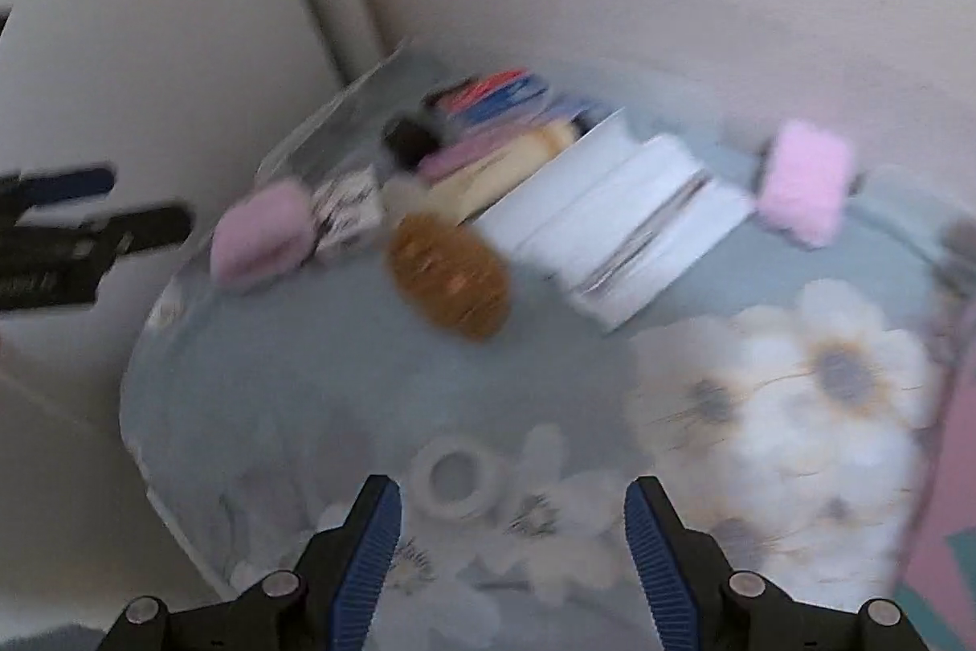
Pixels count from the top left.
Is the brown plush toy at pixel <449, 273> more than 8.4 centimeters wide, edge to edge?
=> no
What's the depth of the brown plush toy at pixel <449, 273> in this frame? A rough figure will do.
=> 22 centimeters.
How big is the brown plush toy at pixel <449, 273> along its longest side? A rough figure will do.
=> About 7 centimeters.
